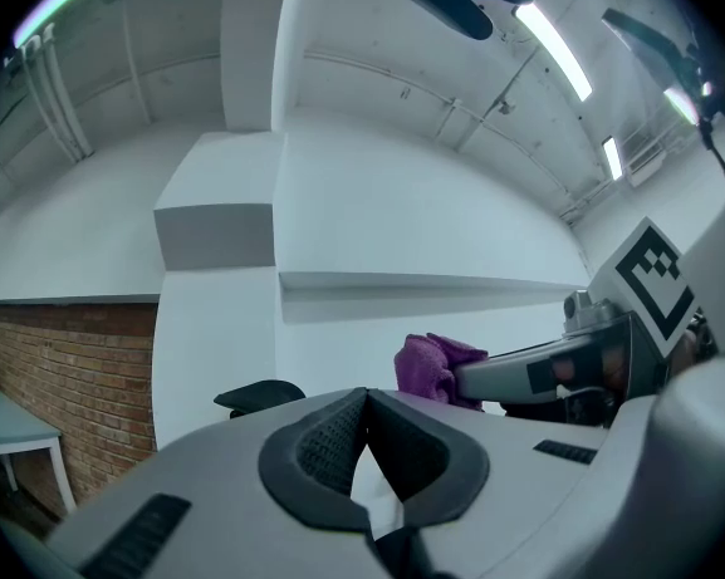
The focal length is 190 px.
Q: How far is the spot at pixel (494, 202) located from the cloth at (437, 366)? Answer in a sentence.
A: The vector from the spot at pixel (494, 202) to the cloth at (437, 366) has a length of 1.664 m.
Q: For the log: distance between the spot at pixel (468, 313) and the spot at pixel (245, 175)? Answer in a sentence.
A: distance from the spot at pixel (468, 313) to the spot at pixel (245, 175) is roughly 1.273 m
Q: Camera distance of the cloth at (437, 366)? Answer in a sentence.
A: From the viewpoint of this photo, the cloth at (437, 366) is 0.141 m away.
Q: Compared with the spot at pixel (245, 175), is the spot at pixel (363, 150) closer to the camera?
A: no
